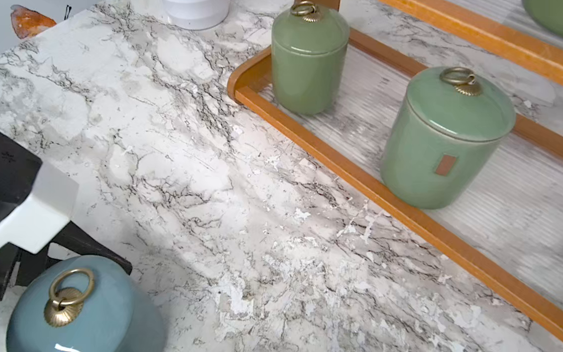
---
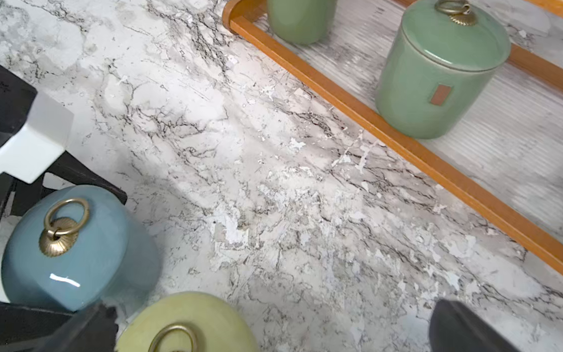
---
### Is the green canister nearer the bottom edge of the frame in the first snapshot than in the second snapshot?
Yes

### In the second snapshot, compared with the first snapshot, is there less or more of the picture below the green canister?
More

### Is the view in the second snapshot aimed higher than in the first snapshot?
No

